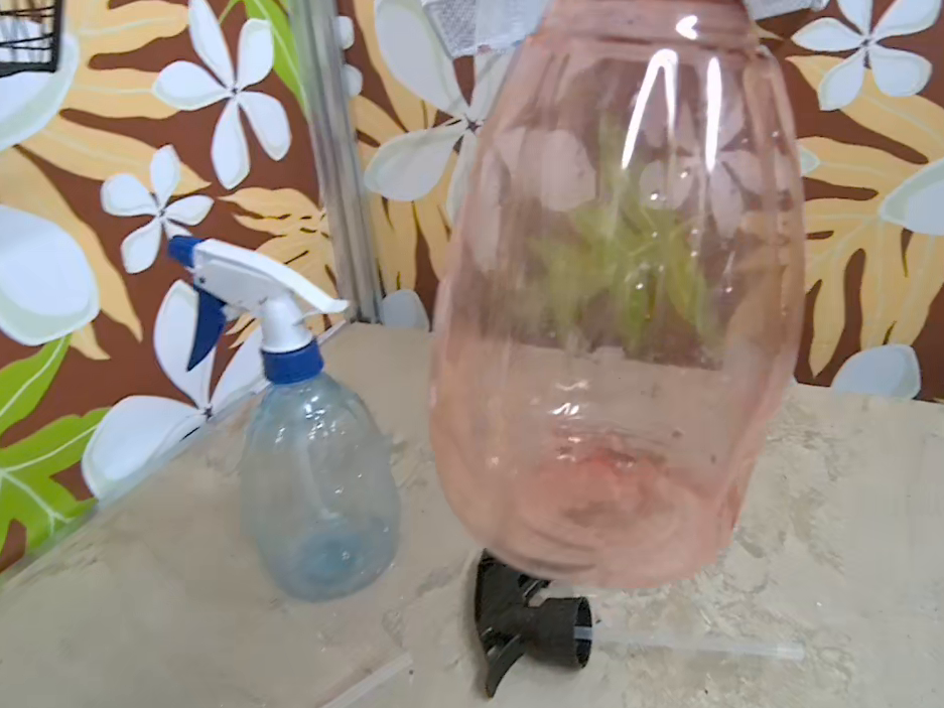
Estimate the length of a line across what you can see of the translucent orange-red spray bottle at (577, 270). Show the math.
Actual span ≈ 7.4 cm
Endpoints: (449, 261), (802, 287)
Apparent span = √((802 - 449)² + (287 - 261)²) = 354 px
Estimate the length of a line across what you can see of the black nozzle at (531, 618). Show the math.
Actual span ≈ 6.2 cm
Endpoints: (474, 627), (590, 609)
Apparent span = √((590 - 474)² + (627 - 609)²) = 117 px
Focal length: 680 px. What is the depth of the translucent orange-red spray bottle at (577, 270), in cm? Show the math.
Depth = focal length × actual span / apparent span = 680 × 7.4 / 354 = 14.2 cm
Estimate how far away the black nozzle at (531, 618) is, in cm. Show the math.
Depth = focal length × actual span / apparent span = 680 × 6.2 / 117 = 36.0 cm
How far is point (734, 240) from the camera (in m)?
0.13
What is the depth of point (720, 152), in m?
0.13
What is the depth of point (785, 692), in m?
0.33
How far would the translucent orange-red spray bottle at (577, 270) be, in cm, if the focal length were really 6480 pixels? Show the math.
Depth = focal length × actual span / apparent span = 6480 × 7.4 / 354 = 135.5 cm
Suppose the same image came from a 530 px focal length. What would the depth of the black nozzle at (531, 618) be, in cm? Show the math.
Depth = focal length × actual span / apparent span = 530 × 6.2 / 117 = 28.1 cm
